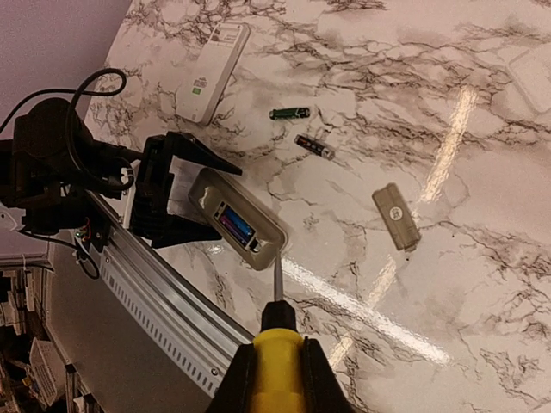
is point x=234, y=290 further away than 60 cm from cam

no

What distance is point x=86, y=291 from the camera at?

approximately 52.4 cm

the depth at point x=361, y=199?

approximately 26.1 cm

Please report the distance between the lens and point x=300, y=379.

approximately 7.6 cm

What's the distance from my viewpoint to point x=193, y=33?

approximately 38.4 cm

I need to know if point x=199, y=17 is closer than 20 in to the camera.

yes

